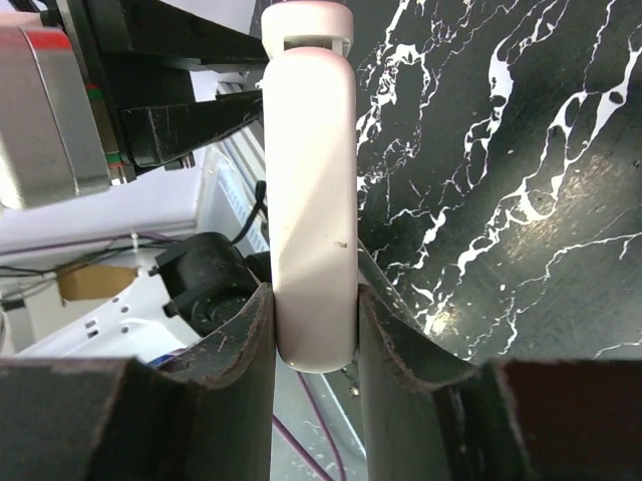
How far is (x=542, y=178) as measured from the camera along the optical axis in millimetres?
223

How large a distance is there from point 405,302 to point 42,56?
0.287 m

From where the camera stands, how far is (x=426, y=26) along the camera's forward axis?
26.8 cm

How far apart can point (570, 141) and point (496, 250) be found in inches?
3.03

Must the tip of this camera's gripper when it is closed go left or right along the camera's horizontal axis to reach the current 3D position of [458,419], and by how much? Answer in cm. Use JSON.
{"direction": "right", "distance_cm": 1.9}

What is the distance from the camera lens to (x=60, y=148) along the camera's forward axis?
9.4cm

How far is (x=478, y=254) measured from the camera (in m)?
0.264

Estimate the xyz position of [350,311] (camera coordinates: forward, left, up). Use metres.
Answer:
(0.129, -0.008, -0.022)

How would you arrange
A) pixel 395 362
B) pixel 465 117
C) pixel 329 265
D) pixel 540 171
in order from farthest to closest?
pixel 465 117, pixel 540 171, pixel 329 265, pixel 395 362

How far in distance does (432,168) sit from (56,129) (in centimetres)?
23.9

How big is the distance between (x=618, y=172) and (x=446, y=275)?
0.412 ft

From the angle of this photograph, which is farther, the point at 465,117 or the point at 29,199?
the point at 465,117

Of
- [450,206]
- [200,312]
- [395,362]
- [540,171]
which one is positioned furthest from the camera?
[200,312]

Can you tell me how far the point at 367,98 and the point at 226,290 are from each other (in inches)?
7.81

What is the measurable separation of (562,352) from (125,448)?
252 millimetres

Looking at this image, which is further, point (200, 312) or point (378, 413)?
point (200, 312)

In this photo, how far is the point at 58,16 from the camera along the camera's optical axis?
0.135m

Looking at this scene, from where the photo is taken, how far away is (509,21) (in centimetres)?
22.4

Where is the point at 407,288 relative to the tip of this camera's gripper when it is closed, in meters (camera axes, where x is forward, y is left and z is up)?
(0.174, -0.070, -0.016)

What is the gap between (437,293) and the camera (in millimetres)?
298

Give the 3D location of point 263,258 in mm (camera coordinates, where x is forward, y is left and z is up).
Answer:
(393, 61, -13)

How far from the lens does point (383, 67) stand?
1.002 feet

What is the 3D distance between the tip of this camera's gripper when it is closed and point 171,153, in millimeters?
81

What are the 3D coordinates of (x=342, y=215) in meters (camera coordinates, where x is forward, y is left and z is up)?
(0.121, -0.005, 0.009)

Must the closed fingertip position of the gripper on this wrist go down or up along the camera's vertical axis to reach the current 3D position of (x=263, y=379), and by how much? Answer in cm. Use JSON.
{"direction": "down", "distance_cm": 1.7}

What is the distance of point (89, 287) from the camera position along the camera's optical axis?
2.215ft

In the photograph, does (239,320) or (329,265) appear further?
(329,265)
